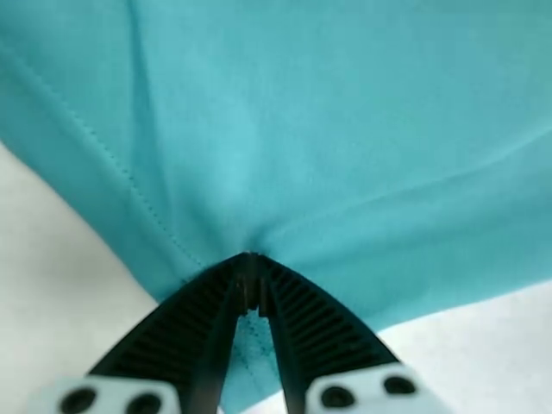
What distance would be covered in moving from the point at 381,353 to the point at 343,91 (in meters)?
0.072

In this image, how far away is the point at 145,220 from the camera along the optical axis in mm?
121

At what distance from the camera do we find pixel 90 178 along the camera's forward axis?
116 mm

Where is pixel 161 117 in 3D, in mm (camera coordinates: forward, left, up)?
(111, 30, 24)

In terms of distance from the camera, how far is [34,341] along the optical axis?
141 mm

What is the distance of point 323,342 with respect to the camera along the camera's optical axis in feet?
0.280

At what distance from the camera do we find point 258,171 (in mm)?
119

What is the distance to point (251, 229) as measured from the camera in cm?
12.5

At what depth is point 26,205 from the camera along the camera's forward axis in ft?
0.391

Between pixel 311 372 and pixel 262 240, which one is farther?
pixel 262 240

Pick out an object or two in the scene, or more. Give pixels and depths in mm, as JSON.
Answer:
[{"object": "teal shirt", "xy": [328, 138], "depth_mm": 120}]

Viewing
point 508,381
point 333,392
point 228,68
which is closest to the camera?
point 333,392

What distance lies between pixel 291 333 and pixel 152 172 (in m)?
0.062

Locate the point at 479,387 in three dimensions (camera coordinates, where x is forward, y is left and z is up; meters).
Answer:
(0.155, -0.084, -0.073)

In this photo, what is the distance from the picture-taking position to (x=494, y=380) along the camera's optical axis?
0.502 ft

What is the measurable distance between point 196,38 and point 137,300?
8.7 centimetres

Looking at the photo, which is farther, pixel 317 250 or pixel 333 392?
pixel 317 250

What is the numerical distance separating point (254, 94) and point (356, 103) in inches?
1.21
